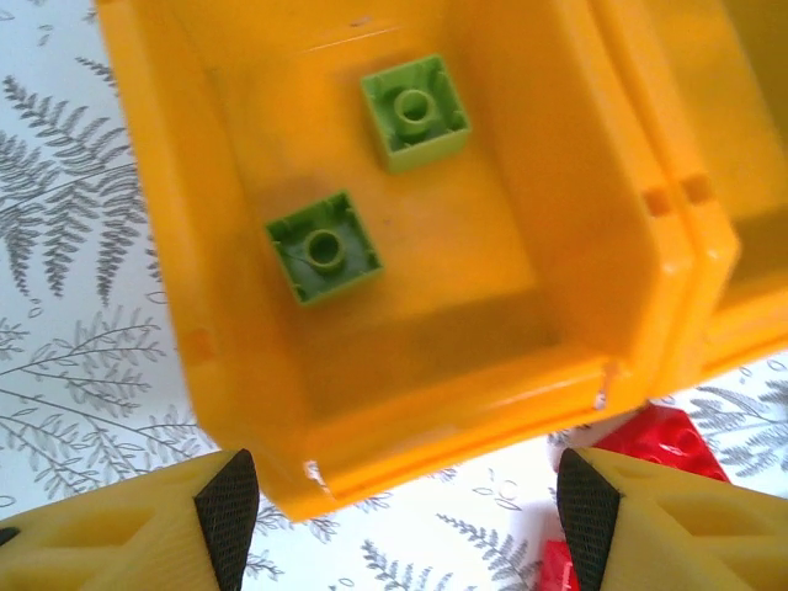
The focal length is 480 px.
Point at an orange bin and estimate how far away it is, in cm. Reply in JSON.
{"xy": [515, 320], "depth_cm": 18.5}
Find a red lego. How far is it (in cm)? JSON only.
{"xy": [660, 436], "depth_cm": 16.7}
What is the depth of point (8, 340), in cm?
17.9
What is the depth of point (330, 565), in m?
0.174
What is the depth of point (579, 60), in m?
0.119
